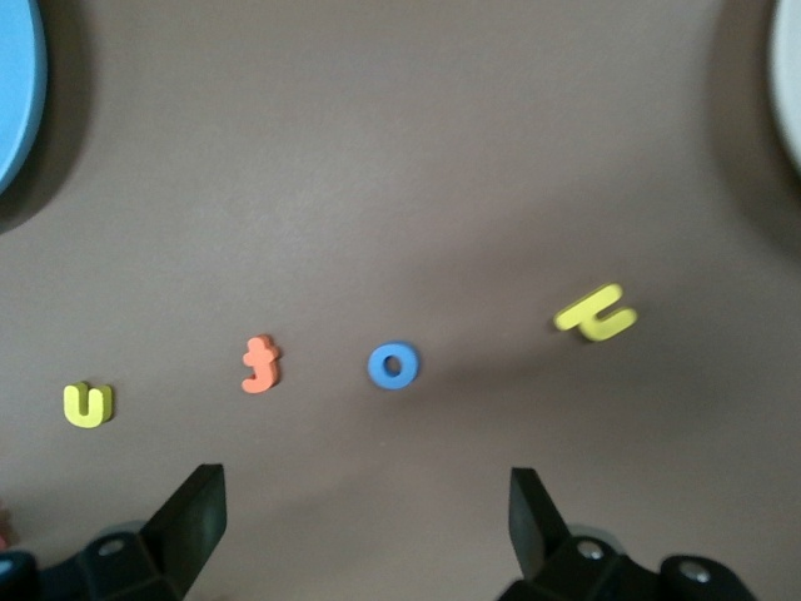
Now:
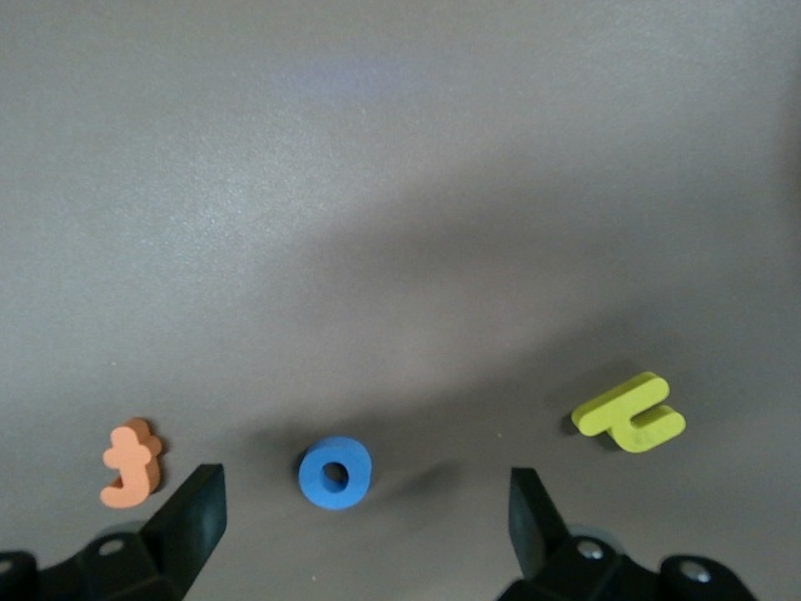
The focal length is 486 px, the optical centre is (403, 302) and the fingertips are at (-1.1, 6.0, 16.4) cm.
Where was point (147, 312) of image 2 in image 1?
[266, 263]
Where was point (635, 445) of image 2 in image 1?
[599, 334]
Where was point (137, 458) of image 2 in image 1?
[264, 359]
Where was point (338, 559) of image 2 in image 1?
[397, 427]
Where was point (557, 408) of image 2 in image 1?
[544, 312]
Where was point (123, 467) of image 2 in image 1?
[255, 365]
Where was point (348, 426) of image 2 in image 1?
[400, 333]
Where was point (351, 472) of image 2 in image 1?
[403, 363]
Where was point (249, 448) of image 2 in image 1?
[336, 351]
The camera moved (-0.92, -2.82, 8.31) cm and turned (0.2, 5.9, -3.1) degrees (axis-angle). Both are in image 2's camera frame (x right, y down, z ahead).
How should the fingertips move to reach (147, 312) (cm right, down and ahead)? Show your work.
Same point in image 1: (266, 263)
Lens distortion: small
With the camera's turn undone = (266, 263) rotated by (-0.2, -5.9, 3.1) degrees = (213, 254)
Disparity in x = 213 - 147 = 66 px
Pixels from centre = 213 - 403 = -190 px
Depth = (focal length * move right - pixels from centre * move ahead) / disparity = (486 * (-0.92) - (-190) * 8.31) / 66 = (-447.12 - (-1578.9)) / 66 = 1131.78 / 66 = 17.1 cm
Right of the camera = (x - centre x) * depth / focal length = (147 - 403) * 17.1 / 486 = -9.0 cm
Down from the camera = (y - centre y) * depth / focal length = (312 - 302) * 17.1 / 486 = 0.4 cm
Offset = (right, down, depth) - fingertips = (-9.0, 0.4, 17.1) - (-1.1, 6.0, 16.4) = (-7.9, -5.6, 0.7) cm
Between the fingers? no
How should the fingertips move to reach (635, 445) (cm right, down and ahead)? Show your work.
Same point in image 1: (599, 334)
Lens distortion: small
With the camera's turn undone = (599, 334) rotated by (-0.2, -5.9, 3.1) degrees = (541, 343)
Disparity in y = 343 - 445 = -102 px
Pixels from centre = 343 - 302 = 41 px
Depth = (focal length * move down - pixels from centre * move ahead) / disparity = (486 * (-2.82) - 41 * 8.31) / (-102) = (-1370.52 - 340.71) / (-102) = -1711.23 / (-102) = 16.8 cm
Right of the camera = (x - centre x) * depth / focal length = (635 - 403) * 16.8 / 486 = 8.0 cm
Down from the camera = (y - centre y) * depth / focal length = (445 - 302) * 16.8 / 486 = 4.9 cm
Offset = (right, down, depth) - fingertips = (8.0, 4.9, 16.8) - (-1.1, 6.0, 16.4) = (9.1, -1.1, 0.4) cm
Between the fingers? no
